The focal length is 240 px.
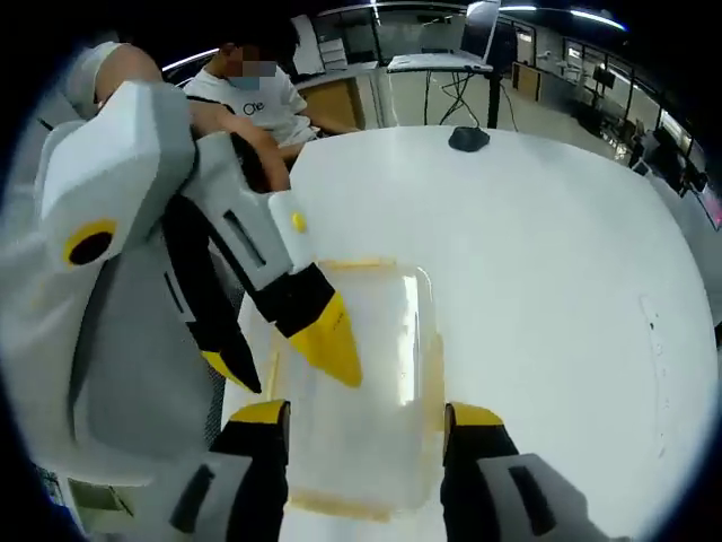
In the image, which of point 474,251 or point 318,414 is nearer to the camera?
point 318,414

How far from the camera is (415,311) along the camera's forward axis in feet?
0.757

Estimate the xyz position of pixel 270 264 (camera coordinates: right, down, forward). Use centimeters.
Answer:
(-3.5, -0.9, 8.4)

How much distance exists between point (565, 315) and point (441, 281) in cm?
15.6

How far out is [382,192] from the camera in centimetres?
32.4

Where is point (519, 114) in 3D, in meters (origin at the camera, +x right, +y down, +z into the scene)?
(1.902, -2.094, 1.811)

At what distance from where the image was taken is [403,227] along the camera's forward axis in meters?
0.285

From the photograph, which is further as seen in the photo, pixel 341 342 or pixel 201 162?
pixel 341 342

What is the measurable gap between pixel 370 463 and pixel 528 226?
333 millimetres

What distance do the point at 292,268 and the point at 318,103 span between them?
1.644m

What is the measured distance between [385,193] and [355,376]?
27.8 centimetres

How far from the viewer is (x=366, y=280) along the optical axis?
0.845 ft

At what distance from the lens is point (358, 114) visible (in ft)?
4.896

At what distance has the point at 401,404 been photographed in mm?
190

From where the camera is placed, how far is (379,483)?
0.155m

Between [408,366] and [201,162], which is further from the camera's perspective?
[408,366]

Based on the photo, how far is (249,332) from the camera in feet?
0.823

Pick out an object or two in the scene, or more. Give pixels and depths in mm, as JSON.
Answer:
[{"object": "white round table", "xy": [542, 248], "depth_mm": 236}]
